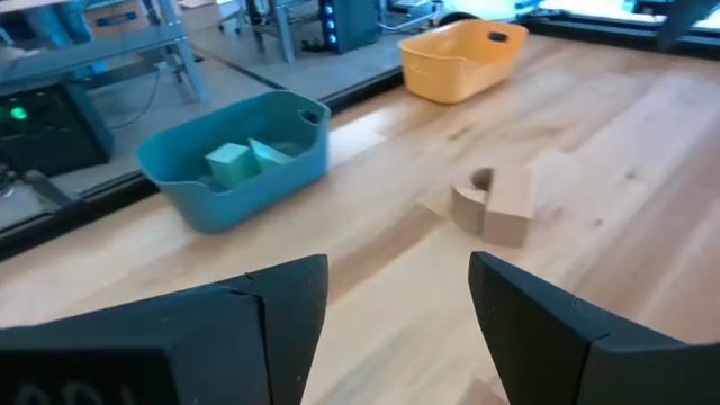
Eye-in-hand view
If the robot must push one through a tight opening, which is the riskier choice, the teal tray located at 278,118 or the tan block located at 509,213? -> the teal tray
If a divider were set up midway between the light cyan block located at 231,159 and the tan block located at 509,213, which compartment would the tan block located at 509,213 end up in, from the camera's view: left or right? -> right
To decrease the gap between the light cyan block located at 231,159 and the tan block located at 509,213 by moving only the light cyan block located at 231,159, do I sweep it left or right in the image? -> right
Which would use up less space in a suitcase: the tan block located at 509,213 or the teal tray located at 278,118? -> the tan block
